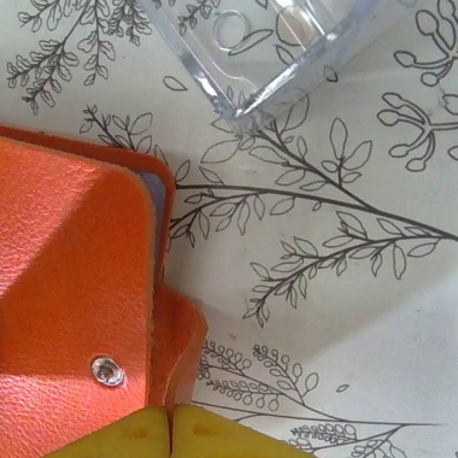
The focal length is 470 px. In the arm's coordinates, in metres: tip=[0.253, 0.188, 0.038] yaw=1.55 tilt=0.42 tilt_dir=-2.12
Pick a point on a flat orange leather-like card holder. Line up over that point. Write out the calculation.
Flat orange leather-like card holder: pixel (41, 240)
Where the gripper would land: (200, 380)
Error right in the picture ≈ -0.033 m
Error up in the picture ≈ 0.035 m
Picture right, in the arm's axes = (cos(yaw), sin(yaw)) = (cos(1.55), sin(1.55)) = (0.021, 1.000)
Picture up, in the arm's axes = (-sin(yaw), cos(yaw)) = (-1.000, 0.021)
Move = error right × picture right + error up × picture up = -0.033 × (0.021, 1.000) + 0.035 × (-1.000, 0.021) = (-0.036, -0.032) m
Goal = tip + move = (0.253, 0.188) + (-0.036, -0.032) = (0.217, 0.156) m
Distance to move = √((-0.036)² + (-0.032)²) = 0.048 m
Already lined up (within 0.02 m)? 0.048 ≥ 0.02, so no
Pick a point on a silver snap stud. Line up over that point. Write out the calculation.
Silver snap stud: pixel (101, 374)
Where the gripper would land: (200, 380)
Error right in the picture ≈ -0.020 m
Error up in the picture ≈ 0.005 m
Picture right, in the arm's axes = (cos(yaw), sin(yaw)) = (cos(1.55), sin(1.55)) = (0.021, 1.000)
Picture up, in the arm's axes = (-sin(yaw), cos(yaw)) = (-1.000, 0.021)
Move = error right × picture right + error up × picture up = -0.020 × (0.021, 1.000) + 0.005 × (-1.000, 0.021) = (-0.005, -0.020) m
Goal = tip + move = (0.253, 0.188) + (-0.005, -0.020) = (0.248, 0.168) m
Distance to move = √((-0.005)² + (-0.020)²) = 0.021 m
Already lined up (within 0.02 m)? 0.021 ≥ 0.02, so no
